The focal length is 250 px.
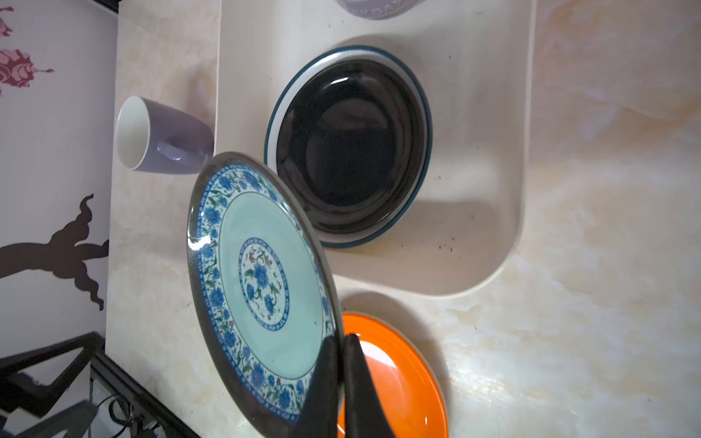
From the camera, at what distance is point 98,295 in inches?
22.64

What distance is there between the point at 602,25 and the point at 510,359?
237mm

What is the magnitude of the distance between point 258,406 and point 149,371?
45.8 cm

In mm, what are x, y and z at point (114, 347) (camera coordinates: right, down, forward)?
(-479, 273, 518)

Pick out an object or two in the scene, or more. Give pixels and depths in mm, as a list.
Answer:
- glossy black round plate (351, 148): 241 mm
- white dark-ringed plate (271, 136): 278 mm

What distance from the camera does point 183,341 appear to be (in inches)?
15.83

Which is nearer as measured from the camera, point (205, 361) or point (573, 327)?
point (573, 327)

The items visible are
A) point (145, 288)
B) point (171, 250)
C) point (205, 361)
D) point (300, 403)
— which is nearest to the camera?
point (300, 403)

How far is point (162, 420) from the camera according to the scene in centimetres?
41.5

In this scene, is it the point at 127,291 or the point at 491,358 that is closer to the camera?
the point at 491,358

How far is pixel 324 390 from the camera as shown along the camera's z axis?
67 mm

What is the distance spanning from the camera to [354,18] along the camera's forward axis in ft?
0.84

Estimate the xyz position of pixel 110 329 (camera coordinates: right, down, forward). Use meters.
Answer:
(-0.493, 0.242, 0.525)

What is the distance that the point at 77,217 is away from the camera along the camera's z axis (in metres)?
0.53

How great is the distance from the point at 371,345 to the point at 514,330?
12.0cm

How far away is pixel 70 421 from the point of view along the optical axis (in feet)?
0.58

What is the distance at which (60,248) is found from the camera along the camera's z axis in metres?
0.52

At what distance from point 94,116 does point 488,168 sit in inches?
30.03
